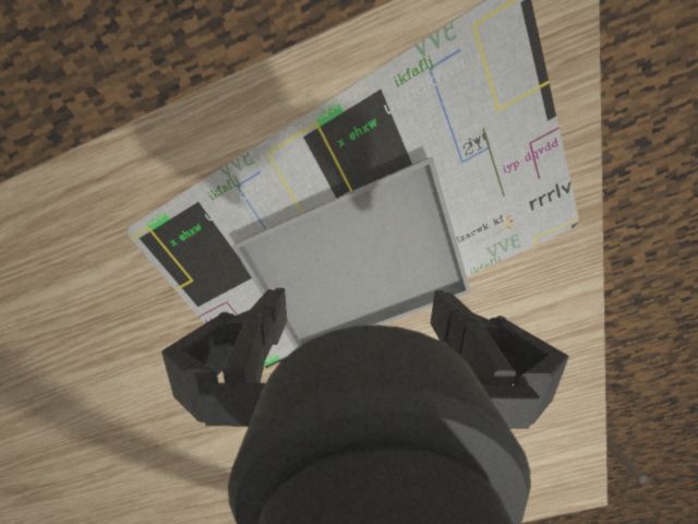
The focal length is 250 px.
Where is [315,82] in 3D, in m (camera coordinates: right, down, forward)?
(-0.028, -0.149, 0.206)

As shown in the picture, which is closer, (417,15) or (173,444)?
(417,15)

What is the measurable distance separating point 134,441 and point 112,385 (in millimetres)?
103

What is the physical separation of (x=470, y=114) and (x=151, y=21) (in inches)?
52.86

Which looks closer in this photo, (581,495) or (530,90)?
(530,90)

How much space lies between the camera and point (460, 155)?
0.739 ft

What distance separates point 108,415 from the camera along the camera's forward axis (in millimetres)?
334

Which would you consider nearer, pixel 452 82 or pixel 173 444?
pixel 452 82

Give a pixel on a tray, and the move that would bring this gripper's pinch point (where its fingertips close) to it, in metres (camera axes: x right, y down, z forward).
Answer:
(361, 255), offset (0.006, -0.036, 0.090)

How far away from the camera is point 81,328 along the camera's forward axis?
0.941ft

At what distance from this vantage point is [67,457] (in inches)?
14.29

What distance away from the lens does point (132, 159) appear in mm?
226

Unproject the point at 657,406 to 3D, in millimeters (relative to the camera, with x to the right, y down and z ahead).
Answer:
(2006, 941, 1614)

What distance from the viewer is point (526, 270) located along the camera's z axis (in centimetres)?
26.5

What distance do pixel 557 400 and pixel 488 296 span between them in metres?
0.198

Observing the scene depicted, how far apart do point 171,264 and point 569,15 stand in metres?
0.412

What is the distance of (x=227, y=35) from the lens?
0.939 meters

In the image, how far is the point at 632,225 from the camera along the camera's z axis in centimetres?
120.1
